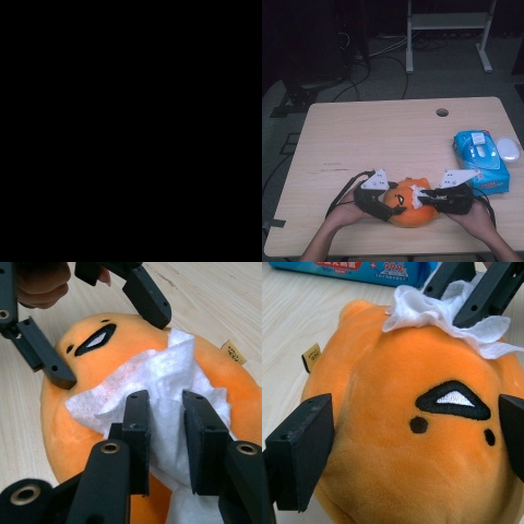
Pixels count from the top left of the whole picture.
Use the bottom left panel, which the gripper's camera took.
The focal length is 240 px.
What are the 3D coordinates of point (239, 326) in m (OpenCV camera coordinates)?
(0.121, -0.074, 0.259)

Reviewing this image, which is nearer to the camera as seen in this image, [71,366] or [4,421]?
[71,366]

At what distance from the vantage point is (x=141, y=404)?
0.081 meters

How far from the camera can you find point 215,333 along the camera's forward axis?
257 millimetres

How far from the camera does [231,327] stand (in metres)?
0.260

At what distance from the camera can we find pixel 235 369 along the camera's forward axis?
105mm

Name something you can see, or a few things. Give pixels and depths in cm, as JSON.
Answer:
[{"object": "white tissue", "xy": [166, 388], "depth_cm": 9.1}]

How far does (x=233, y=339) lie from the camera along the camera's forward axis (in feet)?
0.816

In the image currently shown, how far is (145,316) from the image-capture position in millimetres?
158

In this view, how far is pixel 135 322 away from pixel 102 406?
6.7 centimetres

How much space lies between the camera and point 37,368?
0.124 metres

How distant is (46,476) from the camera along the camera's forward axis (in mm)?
180

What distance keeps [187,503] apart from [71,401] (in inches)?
2.25

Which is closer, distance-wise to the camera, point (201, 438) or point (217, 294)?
point (201, 438)

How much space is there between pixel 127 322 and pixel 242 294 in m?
0.234

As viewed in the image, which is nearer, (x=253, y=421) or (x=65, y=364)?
(x=253, y=421)

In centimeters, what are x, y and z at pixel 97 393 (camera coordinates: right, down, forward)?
(-1.3, 0.0, 9.6)

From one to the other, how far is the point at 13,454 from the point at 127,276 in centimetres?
16.1
